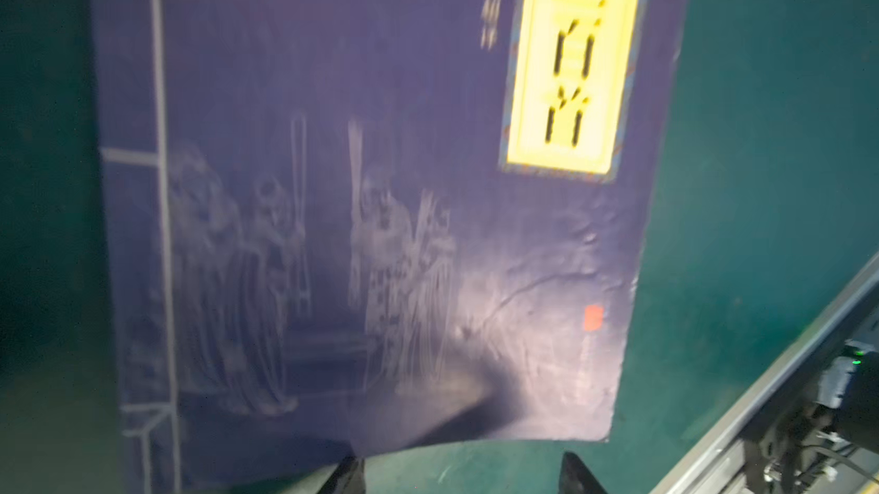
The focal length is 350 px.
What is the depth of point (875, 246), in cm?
26.4
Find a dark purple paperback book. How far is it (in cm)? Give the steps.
Pixel: (346, 190)
Edge pixels: (104, 209), (649, 209)
Apparent span = 649 - 104 = 545 px
Real span ≈ 12.5 cm
Depth = focal length × real span / apparent span = 350 × 12.5 / 545 = 8.0 cm
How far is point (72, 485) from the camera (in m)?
0.077
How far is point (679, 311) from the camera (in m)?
0.169
